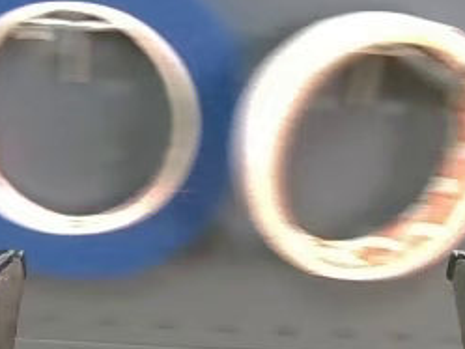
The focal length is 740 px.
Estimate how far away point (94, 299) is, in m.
0.26
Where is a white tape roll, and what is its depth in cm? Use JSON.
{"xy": [419, 239], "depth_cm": 23.1}
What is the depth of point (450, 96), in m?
0.22
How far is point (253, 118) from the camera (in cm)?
20.2
